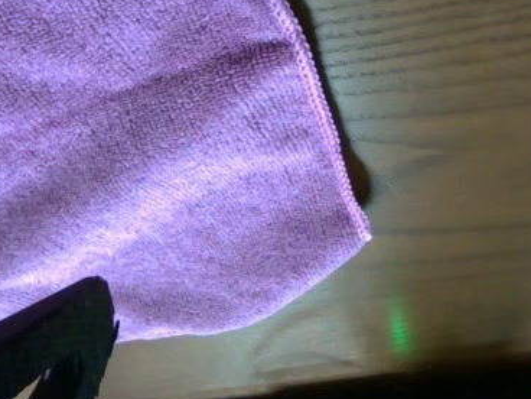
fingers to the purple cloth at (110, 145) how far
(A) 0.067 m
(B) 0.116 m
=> (B)
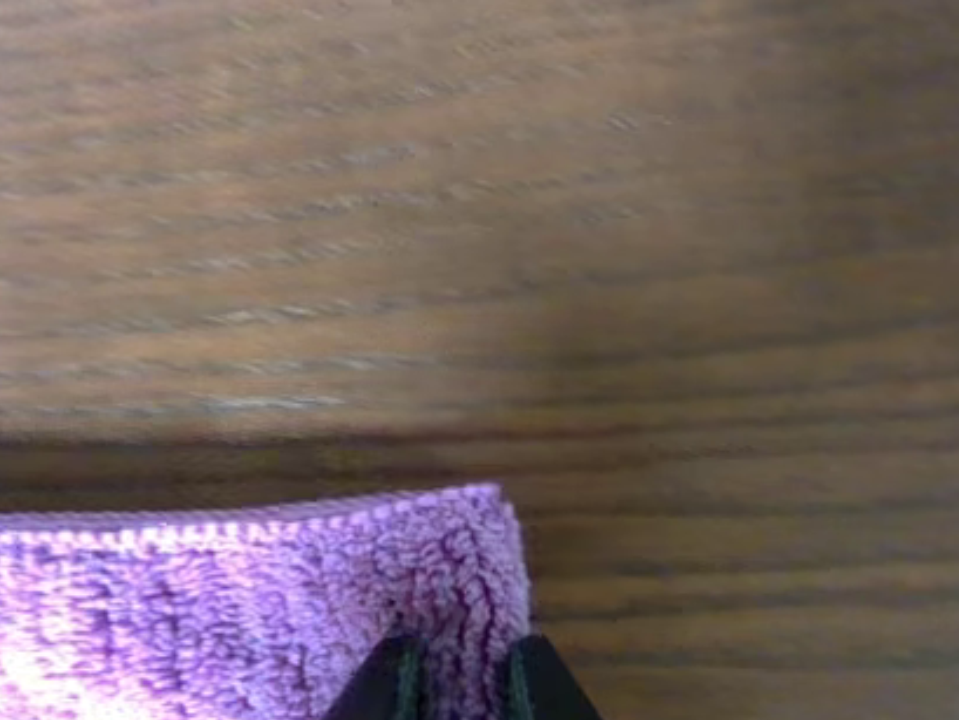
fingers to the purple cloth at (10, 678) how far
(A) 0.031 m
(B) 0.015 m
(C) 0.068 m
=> (C)
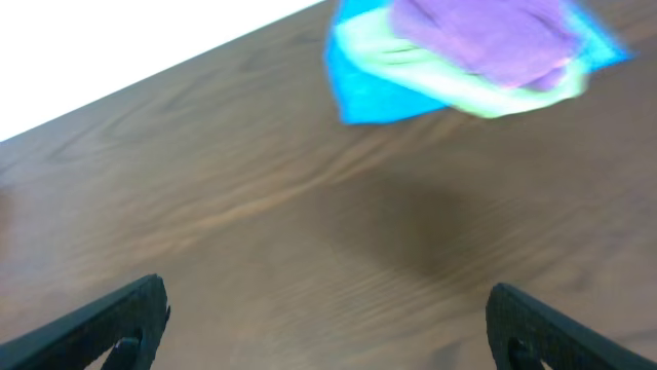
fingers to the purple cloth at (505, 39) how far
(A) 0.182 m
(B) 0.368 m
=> (B)
